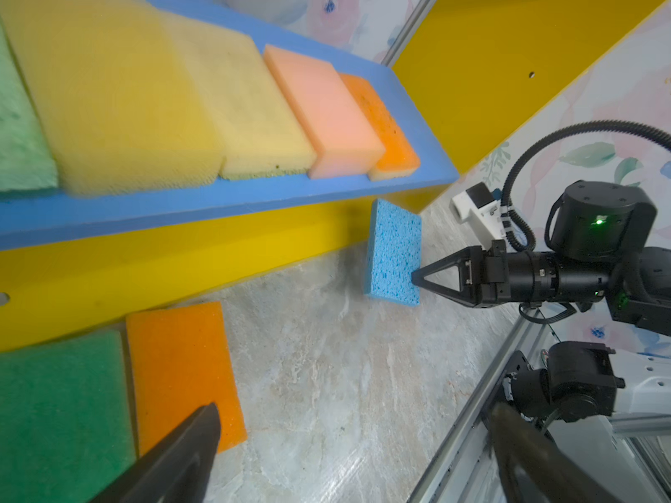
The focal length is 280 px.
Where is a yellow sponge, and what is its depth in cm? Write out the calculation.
Position in the image: (132, 135)
Opposite edges: (38, 114), (181, 62)
Apparent size = sqrt((181 - 38)^2 + (114 - 62)^2) = 152 px
Physical size: about 7.7 cm
Depth = focal length * physical size / apparent size = 280 * 7.7 / 152 = 14.2 cm
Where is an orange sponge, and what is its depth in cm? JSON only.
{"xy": [177, 339], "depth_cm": 23.1}
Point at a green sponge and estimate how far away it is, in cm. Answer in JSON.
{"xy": [54, 442], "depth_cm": 17.2}
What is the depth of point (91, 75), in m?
0.13
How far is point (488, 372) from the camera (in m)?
0.48
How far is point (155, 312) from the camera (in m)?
0.23
